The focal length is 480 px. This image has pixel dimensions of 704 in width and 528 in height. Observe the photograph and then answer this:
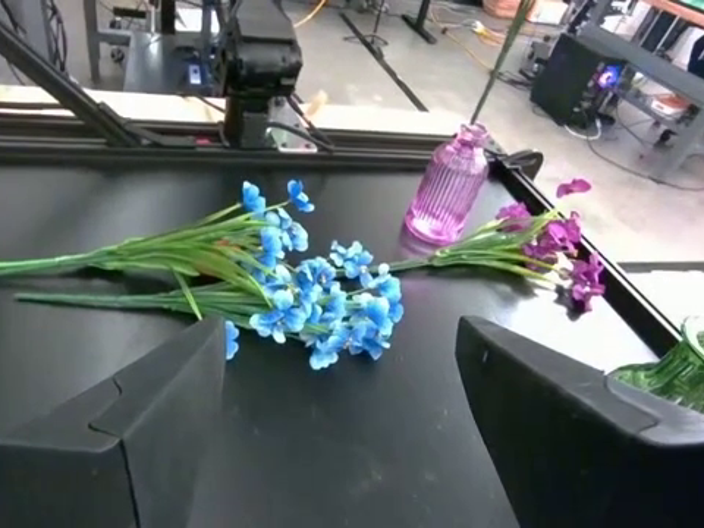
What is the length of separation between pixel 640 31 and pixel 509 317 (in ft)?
11.953

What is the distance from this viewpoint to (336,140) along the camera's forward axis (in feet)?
2.093

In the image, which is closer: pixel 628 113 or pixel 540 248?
pixel 540 248

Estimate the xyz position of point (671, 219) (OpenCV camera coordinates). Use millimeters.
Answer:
(1691, -239, 2679)

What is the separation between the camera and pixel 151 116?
581 mm

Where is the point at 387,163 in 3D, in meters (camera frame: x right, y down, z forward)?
(0.046, -0.134, 0.639)

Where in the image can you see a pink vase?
(446, 187)

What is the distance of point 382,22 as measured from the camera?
14.281ft

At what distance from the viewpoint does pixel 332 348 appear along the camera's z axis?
1.177ft

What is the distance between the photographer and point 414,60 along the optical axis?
12.254 feet

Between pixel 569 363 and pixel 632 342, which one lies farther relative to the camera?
pixel 632 342

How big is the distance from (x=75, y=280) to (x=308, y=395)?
0.706ft

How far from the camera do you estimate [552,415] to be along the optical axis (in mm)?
76

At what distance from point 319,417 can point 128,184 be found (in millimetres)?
324

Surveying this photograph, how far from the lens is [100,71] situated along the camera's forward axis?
2316mm

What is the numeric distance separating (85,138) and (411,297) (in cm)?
39.4

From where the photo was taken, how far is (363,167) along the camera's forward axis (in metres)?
0.627

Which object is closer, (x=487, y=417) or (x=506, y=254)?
(x=487, y=417)
